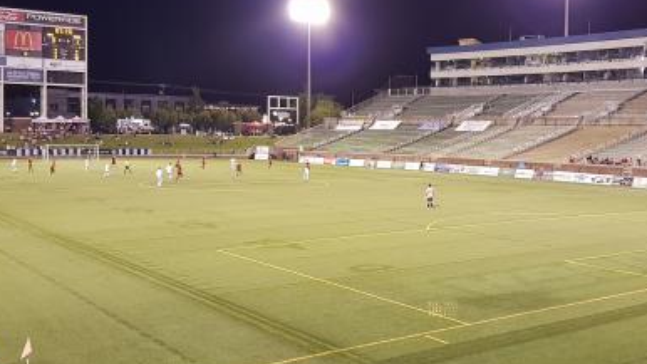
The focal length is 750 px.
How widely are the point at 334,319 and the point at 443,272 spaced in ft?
21.2

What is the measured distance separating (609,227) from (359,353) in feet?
72.6

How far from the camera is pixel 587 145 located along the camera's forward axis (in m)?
72.7

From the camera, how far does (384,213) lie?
38.4 metres

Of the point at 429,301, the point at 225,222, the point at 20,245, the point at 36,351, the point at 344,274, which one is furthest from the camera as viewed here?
the point at 225,222

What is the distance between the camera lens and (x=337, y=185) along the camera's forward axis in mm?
57482

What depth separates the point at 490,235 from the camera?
1206 inches

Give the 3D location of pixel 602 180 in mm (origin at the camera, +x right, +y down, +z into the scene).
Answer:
(22540, -110, 59124)

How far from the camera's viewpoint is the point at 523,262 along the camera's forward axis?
2460cm

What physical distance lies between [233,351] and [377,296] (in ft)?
18.8

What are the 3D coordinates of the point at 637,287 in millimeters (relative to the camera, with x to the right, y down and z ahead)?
(8906, 3006, 20759)

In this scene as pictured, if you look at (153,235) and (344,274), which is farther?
(153,235)

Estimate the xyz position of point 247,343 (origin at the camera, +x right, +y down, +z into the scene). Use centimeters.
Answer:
(-155, 331, 1575)

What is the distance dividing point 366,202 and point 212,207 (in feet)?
30.0

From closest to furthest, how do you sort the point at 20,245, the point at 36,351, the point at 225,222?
the point at 36,351 → the point at 20,245 → the point at 225,222

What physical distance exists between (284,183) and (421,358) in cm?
4469

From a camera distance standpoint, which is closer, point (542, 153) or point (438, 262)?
point (438, 262)

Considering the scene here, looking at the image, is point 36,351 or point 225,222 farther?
point 225,222

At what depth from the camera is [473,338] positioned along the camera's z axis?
15906 mm

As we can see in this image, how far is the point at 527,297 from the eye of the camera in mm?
19587

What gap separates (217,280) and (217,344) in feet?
20.6

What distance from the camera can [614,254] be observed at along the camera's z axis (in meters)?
26.2

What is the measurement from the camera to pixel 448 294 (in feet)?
65.6
